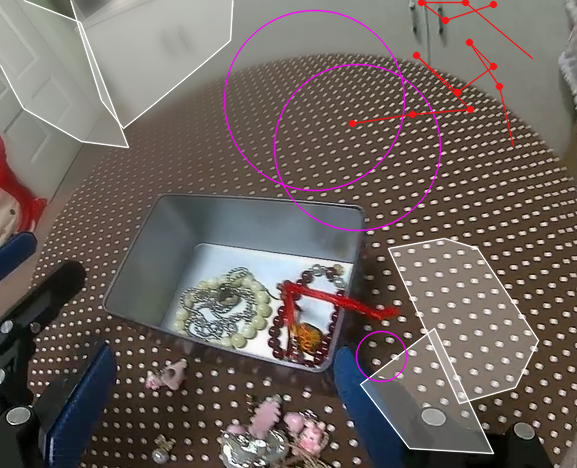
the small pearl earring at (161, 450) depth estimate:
7.3 in
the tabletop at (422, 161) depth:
11.1 in
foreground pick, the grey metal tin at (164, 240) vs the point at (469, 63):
The grey metal tin at (164, 240)
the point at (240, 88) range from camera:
16.4 in
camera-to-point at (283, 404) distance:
7.8 in
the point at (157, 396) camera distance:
8.5 in
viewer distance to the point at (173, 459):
7.3 in
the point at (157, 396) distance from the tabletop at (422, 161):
11.1 in
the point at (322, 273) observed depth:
9.5 in
